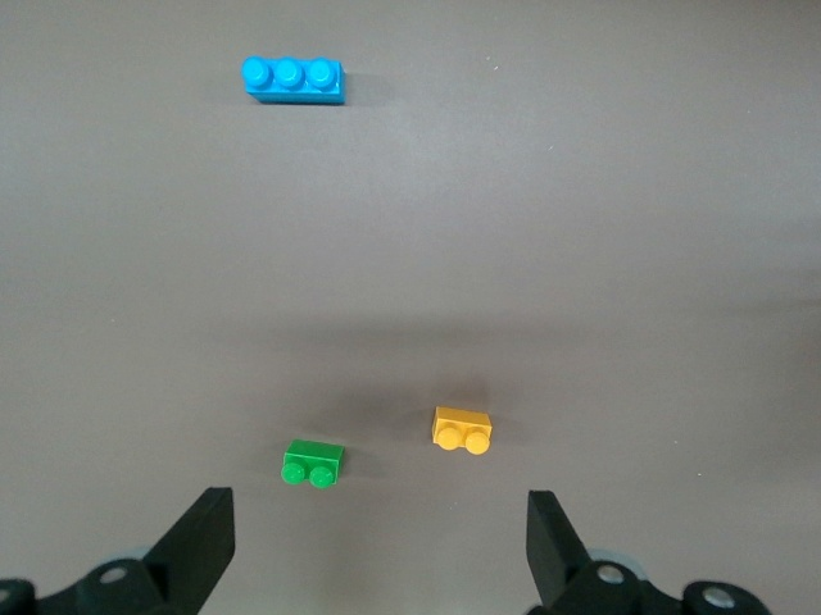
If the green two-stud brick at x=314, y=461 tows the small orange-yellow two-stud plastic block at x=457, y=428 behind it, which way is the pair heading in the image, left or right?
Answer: Left
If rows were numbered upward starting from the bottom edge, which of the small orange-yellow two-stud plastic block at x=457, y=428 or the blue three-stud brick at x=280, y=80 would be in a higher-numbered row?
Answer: The blue three-stud brick
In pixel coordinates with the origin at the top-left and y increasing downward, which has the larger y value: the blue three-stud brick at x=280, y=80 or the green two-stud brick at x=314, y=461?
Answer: The green two-stud brick
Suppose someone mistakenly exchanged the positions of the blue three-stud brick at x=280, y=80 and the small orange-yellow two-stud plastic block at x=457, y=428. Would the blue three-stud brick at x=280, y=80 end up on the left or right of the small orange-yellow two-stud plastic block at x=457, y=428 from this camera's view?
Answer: Right
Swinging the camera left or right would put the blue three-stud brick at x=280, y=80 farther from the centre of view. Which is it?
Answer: Right
